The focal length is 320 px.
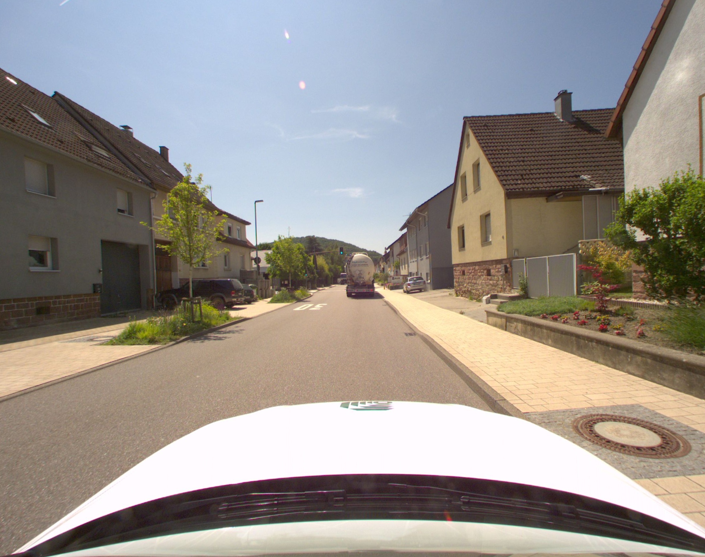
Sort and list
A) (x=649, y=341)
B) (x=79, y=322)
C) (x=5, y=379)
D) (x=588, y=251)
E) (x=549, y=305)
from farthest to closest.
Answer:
(x=79, y=322) > (x=588, y=251) > (x=549, y=305) > (x=5, y=379) > (x=649, y=341)

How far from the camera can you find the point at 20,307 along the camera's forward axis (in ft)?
37.9

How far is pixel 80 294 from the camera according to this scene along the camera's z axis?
13.9m

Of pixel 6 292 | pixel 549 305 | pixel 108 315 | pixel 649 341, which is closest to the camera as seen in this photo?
pixel 649 341

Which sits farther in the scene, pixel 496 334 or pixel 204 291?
pixel 204 291

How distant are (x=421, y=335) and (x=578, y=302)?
12.0 ft

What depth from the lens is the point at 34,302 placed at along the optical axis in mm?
12073

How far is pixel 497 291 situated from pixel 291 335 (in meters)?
9.60

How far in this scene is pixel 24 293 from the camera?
11.7 metres

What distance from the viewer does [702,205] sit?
13.3 feet

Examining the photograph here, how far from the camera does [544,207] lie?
41.8ft

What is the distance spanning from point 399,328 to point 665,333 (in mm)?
6713

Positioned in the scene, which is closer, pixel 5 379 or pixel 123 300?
pixel 5 379

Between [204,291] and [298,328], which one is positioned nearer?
[298,328]

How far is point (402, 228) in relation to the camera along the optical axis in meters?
40.3

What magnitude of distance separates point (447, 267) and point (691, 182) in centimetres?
2302

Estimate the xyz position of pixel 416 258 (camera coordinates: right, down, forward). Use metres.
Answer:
(7.42, -2.21, 36.68)

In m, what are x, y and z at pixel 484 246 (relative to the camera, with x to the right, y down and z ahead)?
(6.38, -1.51, 15.22)

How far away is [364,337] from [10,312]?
40.2 ft

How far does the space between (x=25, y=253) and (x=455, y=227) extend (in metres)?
19.9

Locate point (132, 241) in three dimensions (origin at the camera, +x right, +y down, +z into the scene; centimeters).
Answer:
(-1137, -192, 1698)

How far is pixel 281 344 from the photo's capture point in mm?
8096

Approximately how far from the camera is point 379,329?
1014 cm
